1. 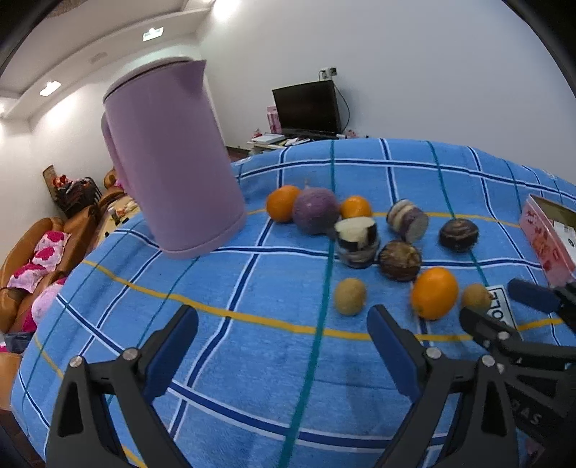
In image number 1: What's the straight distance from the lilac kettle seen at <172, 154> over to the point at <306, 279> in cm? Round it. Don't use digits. eighteen centimetres
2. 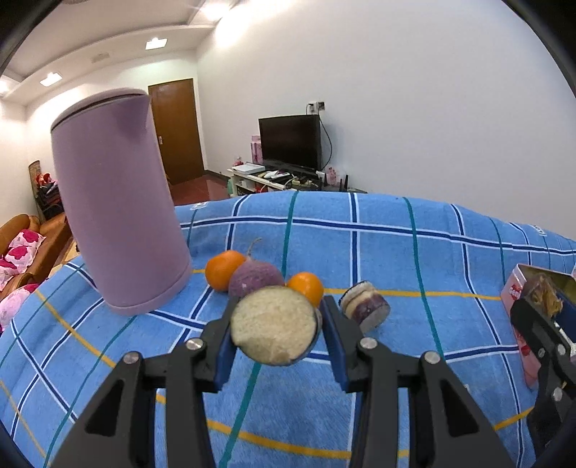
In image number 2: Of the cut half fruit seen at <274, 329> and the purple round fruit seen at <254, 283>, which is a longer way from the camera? the purple round fruit
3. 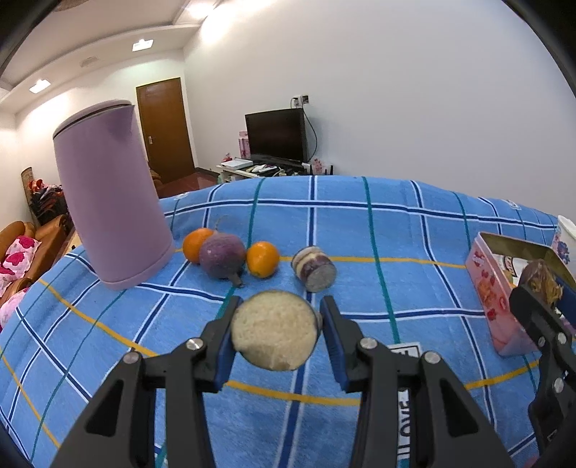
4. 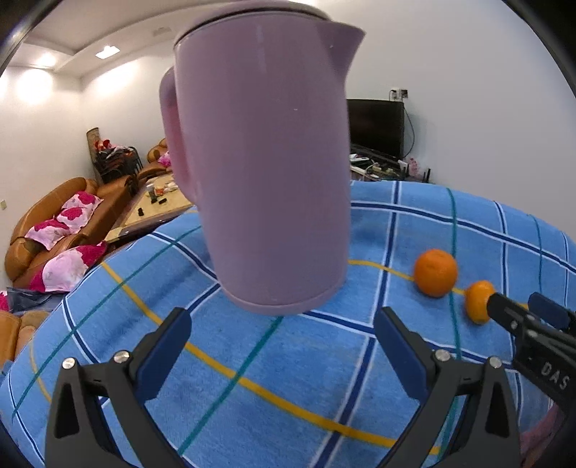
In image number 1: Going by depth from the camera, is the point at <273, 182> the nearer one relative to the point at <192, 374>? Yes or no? no
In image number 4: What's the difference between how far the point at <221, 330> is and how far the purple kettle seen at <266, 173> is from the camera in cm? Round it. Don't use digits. five centimetres
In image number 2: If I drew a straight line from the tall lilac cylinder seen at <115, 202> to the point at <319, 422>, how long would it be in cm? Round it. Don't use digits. twenty-four centimetres
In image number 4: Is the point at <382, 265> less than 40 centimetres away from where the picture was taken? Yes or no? yes
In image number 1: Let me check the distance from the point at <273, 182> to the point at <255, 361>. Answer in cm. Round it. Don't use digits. twenty-five centimetres
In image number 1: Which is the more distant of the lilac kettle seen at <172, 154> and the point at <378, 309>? the lilac kettle seen at <172, 154>
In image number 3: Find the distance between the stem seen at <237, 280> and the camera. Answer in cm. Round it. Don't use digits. twenty-three centimetres
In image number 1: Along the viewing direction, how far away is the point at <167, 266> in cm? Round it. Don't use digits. twenty-five centimetres
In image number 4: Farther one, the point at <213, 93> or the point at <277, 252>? the point at <277, 252>
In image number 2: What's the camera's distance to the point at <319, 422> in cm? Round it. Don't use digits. eleven centimetres
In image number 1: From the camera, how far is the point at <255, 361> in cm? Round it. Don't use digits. fourteen centimetres
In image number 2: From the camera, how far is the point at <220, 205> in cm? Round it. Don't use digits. thirty-one centimetres
